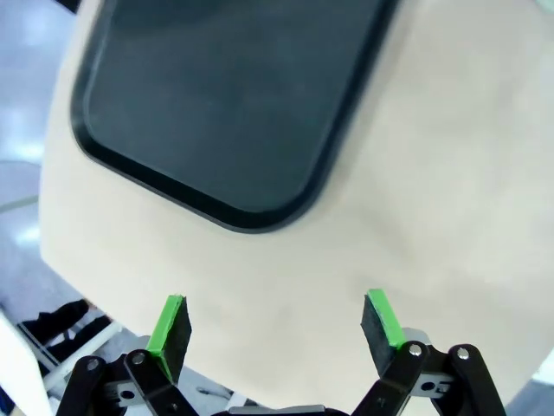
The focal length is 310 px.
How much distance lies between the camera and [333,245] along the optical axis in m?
0.233

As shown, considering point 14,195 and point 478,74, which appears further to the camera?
point 14,195

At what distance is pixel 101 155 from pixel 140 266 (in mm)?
116

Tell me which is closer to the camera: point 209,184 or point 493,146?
point 493,146

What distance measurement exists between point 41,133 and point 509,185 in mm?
2067

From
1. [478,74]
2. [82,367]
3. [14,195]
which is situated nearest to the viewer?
[82,367]

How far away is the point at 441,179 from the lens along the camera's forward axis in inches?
7.89

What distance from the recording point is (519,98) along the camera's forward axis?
0.551 ft

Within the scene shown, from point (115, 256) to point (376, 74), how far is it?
0.297m

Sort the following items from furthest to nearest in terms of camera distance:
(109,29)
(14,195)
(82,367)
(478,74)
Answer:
(14,195)
(109,29)
(478,74)
(82,367)

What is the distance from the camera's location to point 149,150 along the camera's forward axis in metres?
0.256

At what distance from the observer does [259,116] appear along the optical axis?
223 mm

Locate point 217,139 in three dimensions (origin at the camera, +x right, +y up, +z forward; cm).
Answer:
(-4.5, 5.7, 23.6)

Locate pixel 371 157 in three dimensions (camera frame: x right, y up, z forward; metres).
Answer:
(0.067, 0.039, 0.211)

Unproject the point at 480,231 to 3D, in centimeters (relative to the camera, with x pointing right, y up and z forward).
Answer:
(15.3, -1.4, 19.9)

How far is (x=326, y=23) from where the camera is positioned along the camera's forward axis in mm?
194

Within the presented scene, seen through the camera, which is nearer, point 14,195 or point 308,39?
point 308,39

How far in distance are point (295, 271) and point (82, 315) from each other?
5.645 feet

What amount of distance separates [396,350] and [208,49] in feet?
0.776

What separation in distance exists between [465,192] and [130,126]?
282 millimetres

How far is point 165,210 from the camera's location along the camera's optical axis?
26.8 centimetres

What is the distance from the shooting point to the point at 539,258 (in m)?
0.187

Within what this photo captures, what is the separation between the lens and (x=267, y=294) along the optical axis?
0.259 metres
